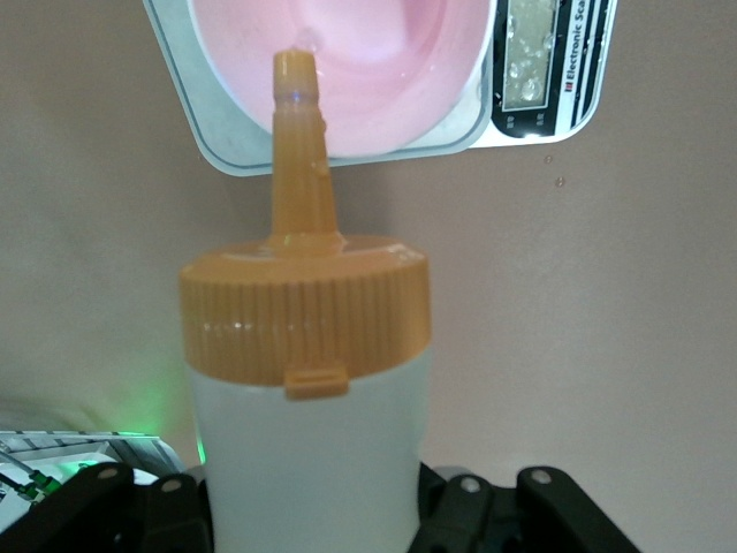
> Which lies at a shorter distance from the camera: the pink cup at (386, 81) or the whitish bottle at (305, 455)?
The closer one is the whitish bottle.
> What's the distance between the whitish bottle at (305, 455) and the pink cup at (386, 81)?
Looks like 16.7 cm.
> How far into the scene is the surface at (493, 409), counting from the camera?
The camera is 39.1 cm from the surface at (493, 409).
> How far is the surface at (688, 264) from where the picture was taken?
The depth is 28.5 cm.
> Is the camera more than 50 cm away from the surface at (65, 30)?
No
